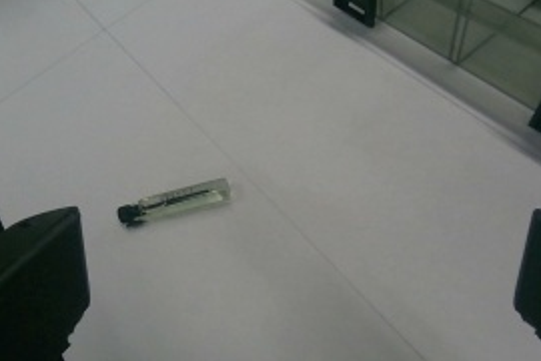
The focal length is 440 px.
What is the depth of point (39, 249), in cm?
7.3
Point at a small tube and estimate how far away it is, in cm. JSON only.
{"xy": [205, 195], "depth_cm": 19.7}
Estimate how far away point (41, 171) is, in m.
0.23
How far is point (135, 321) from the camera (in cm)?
18.2
